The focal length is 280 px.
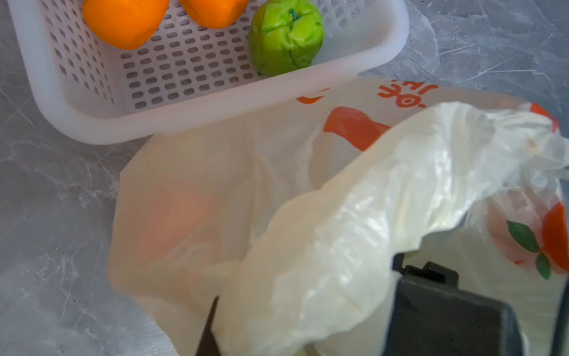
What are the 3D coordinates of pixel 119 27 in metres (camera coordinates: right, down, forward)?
(-0.130, -0.111, 0.195)

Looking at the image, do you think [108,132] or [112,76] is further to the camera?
[112,76]

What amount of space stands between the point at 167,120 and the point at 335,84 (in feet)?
0.392

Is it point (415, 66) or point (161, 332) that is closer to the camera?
point (161, 332)

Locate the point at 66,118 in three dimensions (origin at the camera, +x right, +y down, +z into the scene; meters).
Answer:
(-0.121, -0.030, 0.136)

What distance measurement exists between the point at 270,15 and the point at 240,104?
0.102 m

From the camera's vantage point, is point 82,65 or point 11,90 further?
point 11,90

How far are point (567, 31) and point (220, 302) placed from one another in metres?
0.627

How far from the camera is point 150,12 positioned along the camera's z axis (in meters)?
0.201

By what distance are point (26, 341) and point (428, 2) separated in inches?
21.54

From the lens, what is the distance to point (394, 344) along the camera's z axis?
85 mm

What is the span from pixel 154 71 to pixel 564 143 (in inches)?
10.64

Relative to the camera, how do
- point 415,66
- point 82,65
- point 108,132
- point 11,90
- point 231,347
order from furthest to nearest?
point 415,66 > point 11,90 > point 82,65 > point 108,132 > point 231,347

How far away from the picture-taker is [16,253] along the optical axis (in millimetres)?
202

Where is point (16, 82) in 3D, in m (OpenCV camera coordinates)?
(-0.237, -0.078, 0.206)

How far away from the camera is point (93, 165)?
0.747 ft

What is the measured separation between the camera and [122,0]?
0.185 m

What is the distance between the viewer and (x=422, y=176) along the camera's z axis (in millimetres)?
88

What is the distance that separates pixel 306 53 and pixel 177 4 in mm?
143

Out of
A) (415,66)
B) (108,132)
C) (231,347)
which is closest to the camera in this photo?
(231,347)

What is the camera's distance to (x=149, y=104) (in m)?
0.244

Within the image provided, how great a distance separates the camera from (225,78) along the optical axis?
0.902ft

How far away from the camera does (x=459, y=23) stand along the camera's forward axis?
0.407 metres
